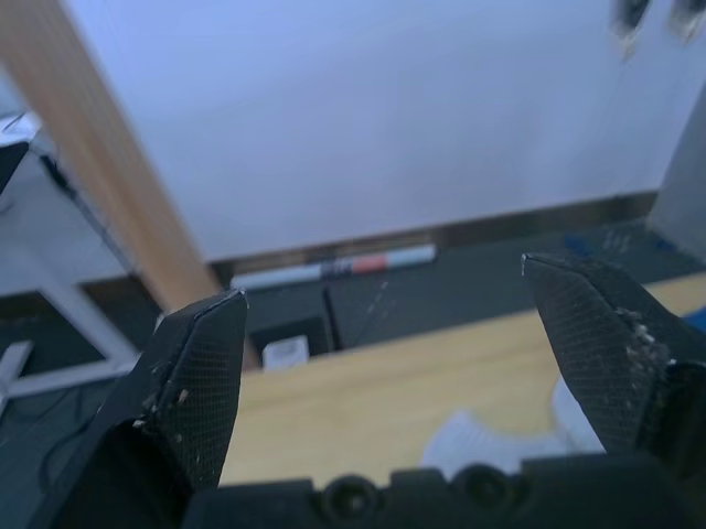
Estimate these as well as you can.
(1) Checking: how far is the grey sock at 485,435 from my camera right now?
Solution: The depth is 282mm.
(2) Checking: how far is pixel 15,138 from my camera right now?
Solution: The depth is 758mm.
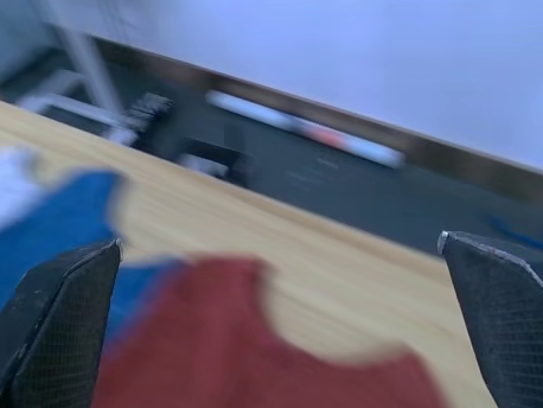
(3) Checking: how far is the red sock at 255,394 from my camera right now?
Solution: The depth is 221mm.
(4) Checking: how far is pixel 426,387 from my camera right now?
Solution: The depth is 208mm.
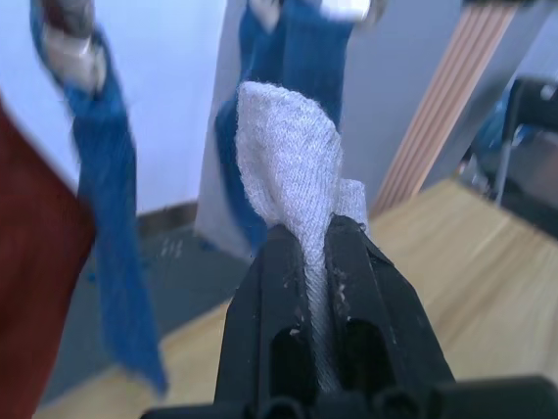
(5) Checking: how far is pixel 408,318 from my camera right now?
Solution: The depth is 65mm.
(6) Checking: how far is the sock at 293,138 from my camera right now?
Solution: The depth is 94mm.
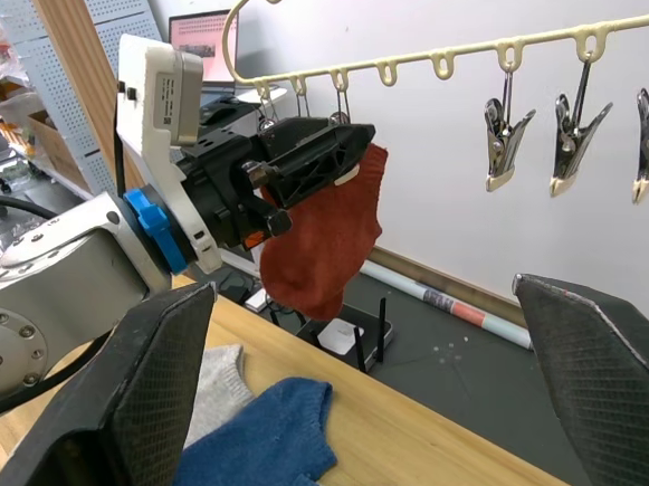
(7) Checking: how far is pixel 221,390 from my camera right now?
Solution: The depth is 381mm.
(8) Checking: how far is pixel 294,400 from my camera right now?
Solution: The depth is 365mm.
